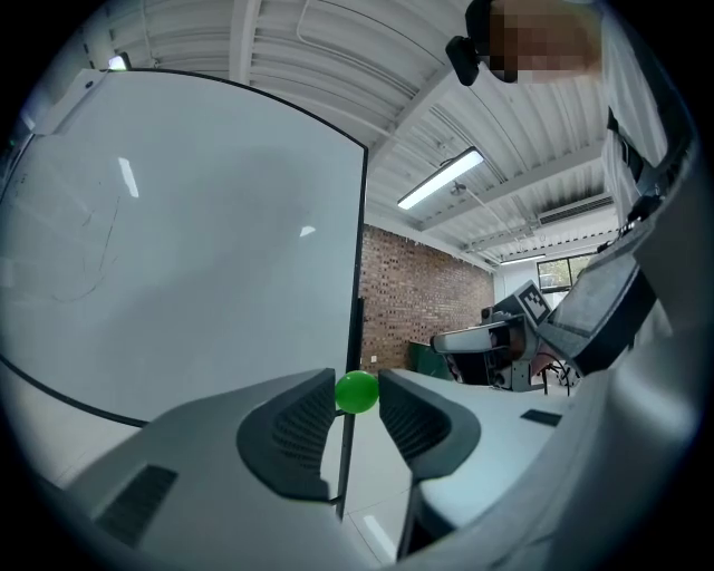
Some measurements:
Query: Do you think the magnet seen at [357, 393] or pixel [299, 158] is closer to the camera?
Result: the magnet seen at [357, 393]
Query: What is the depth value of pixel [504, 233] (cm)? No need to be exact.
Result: 368 cm
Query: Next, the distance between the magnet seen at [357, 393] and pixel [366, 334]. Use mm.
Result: 2959 mm
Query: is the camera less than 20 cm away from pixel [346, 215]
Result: no
